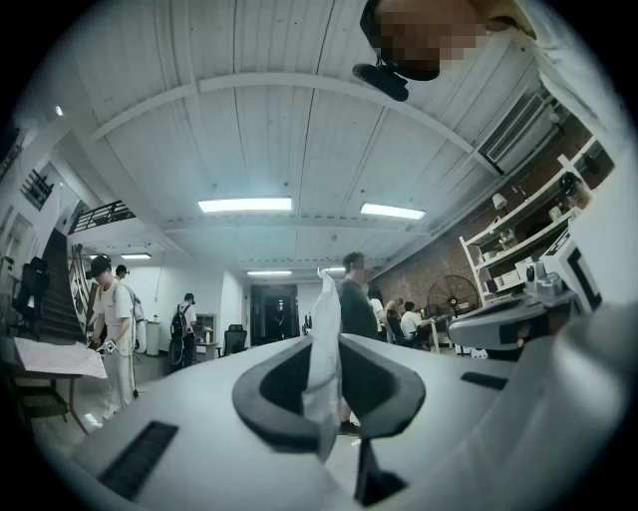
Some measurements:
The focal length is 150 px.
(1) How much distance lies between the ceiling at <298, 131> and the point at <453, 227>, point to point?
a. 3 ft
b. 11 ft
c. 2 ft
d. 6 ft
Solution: b
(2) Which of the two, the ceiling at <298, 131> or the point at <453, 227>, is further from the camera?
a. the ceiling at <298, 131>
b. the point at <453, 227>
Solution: b
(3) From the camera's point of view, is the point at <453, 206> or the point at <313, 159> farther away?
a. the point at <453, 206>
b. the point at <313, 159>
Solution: a
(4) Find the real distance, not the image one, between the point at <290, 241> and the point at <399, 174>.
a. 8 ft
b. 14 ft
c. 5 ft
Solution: a
